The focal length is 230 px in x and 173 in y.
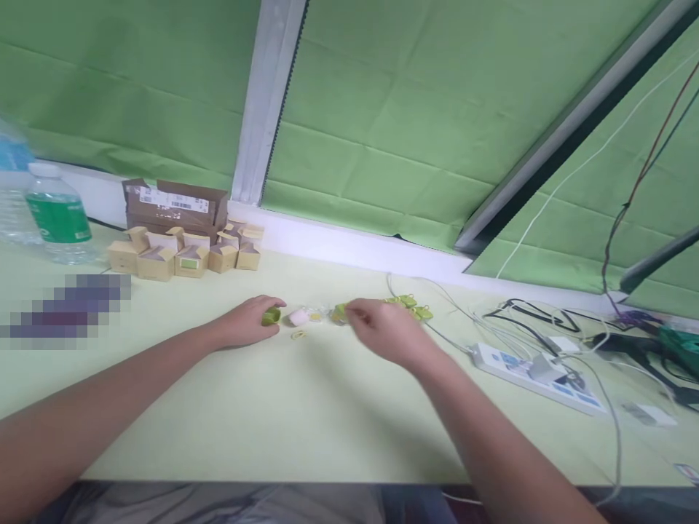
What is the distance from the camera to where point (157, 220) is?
0.439m

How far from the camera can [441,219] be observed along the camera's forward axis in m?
0.858

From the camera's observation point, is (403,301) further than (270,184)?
No

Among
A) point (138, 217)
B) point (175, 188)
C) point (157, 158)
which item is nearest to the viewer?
point (138, 217)

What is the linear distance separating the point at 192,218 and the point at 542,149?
0.928 metres

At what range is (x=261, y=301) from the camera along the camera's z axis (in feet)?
1.263

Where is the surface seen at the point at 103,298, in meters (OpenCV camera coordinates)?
(-0.420, 0.083, 0.350)

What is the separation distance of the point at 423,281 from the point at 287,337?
557mm

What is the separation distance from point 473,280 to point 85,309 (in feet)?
3.429

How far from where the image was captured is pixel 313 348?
0.406 m

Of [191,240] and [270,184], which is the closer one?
[191,240]

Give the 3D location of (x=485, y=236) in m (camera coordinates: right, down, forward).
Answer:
(0.459, -0.118, 0.864)

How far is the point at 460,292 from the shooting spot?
837 millimetres

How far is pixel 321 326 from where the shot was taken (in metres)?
0.461

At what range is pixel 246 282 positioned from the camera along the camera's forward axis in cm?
51.7

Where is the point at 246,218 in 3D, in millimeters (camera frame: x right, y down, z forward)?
(-318, -176, 676)

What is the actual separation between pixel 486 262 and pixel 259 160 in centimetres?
83.7

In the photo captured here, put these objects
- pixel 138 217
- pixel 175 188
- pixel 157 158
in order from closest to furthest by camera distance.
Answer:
pixel 138 217 < pixel 175 188 < pixel 157 158

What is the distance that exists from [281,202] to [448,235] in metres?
0.602

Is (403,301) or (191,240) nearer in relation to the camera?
(191,240)

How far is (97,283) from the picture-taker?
0.342 metres

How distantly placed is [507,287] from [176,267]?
106.9 centimetres

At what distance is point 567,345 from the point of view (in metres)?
0.721
